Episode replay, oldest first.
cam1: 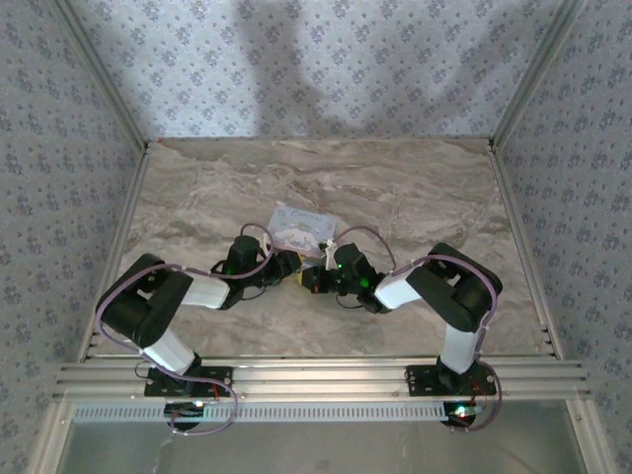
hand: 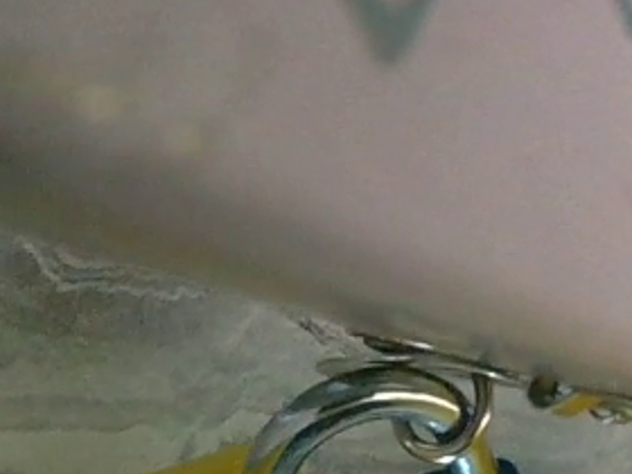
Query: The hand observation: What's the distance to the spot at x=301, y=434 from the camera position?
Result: 8.7 cm
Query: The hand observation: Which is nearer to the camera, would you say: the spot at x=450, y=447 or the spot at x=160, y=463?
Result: the spot at x=450, y=447
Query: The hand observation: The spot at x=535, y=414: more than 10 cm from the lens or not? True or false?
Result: true
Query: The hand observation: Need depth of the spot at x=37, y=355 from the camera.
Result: 9.8 cm
